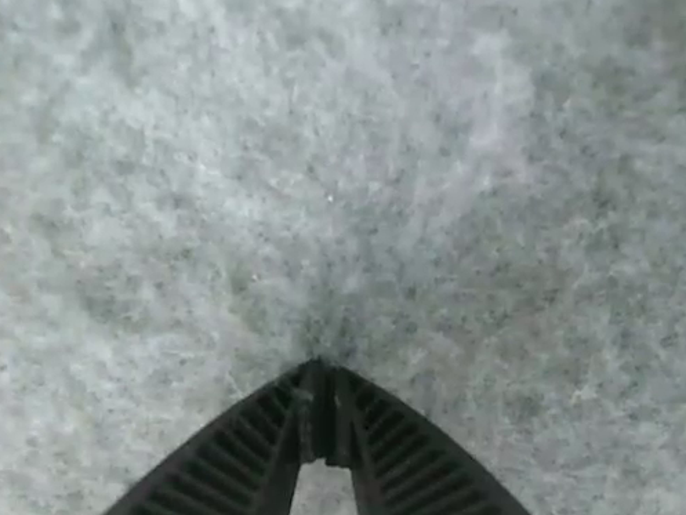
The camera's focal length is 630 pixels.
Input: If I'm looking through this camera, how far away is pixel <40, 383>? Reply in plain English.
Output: About 4.5 inches.
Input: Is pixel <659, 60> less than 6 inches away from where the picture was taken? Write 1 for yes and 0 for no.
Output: 1
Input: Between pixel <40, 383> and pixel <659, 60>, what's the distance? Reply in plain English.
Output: That's roughly 4.8 inches.
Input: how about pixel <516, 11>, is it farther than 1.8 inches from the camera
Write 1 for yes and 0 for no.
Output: 1
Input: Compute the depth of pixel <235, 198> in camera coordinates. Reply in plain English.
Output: Roughly 4.3 inches.
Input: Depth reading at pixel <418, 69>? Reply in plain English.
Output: I'd estimate 4.2 inches.
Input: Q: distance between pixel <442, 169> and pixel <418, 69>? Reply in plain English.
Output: About 0.7 inches.
